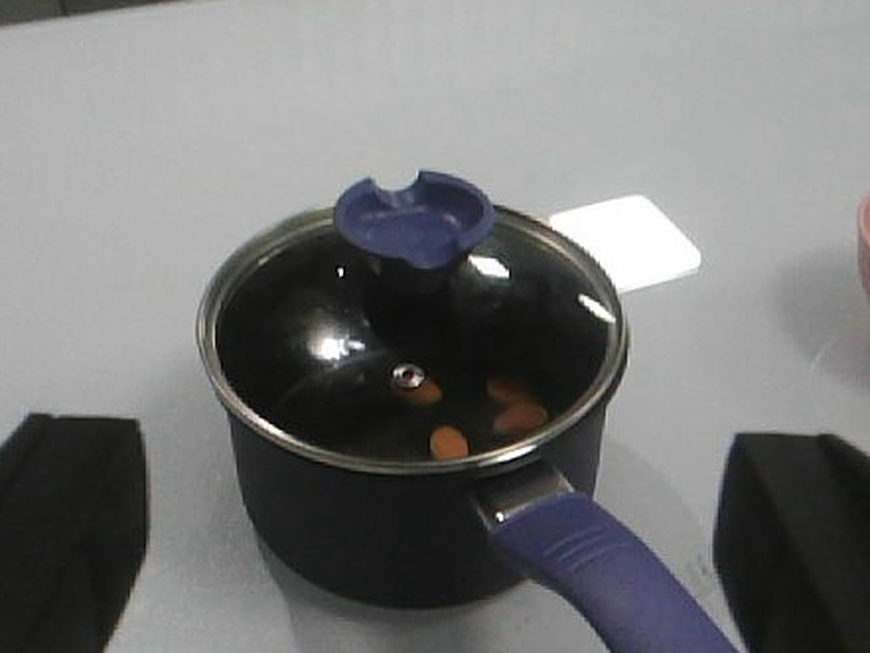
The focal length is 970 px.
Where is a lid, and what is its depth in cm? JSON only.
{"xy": [415, 271], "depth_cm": 34.8}
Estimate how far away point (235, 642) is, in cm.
37.2
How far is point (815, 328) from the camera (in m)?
0.513
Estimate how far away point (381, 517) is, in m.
0.341
